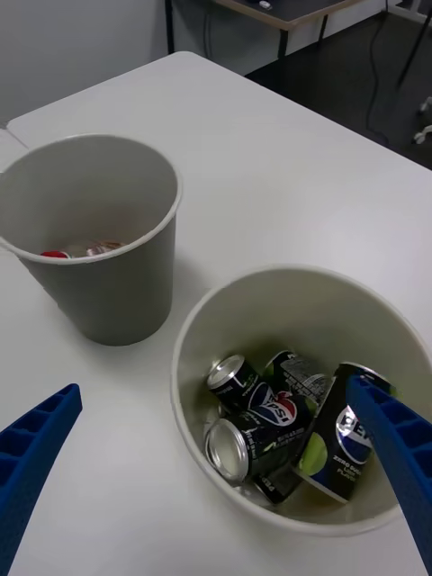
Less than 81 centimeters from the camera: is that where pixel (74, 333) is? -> Yes.
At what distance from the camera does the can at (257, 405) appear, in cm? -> 33.8 centimeters.
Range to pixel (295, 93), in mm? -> 2633 millimeters.
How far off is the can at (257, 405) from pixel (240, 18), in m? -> 2.769 meters.
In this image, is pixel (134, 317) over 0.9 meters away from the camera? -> No.
